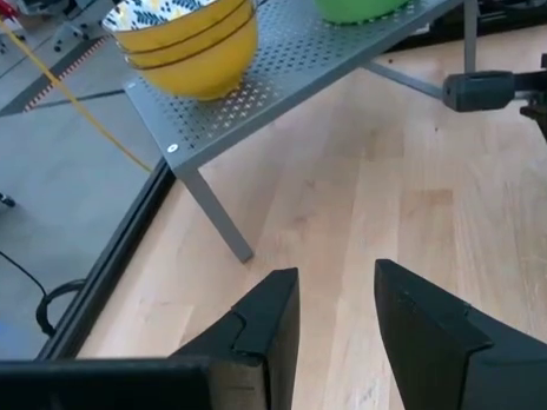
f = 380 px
What is the distance between the point at (72, 231) and the point at (61, 32), measured point to point? [cm] Leave out the unit. Answer: 340.2
Which object has the greater depth, the point at (309, 291) or the point at (43, 25)? Answer: point at (43, 25)
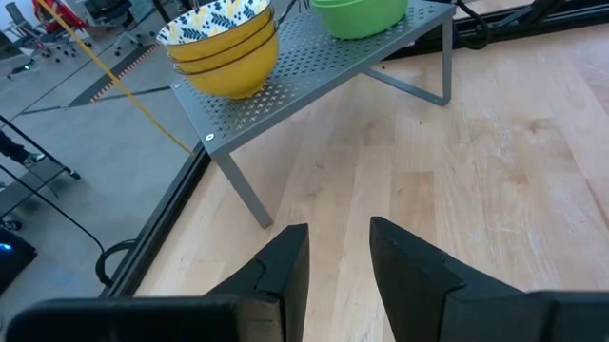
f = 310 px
What is the distance between the point at (482, 33) and the point at (19, 252), measured point to point? [cm] Leave out the unit. Answer: 239.6
Which object has the greater depth, the point at (321, 85) or the point at (56, 70)? Answer: point at (56, 70)
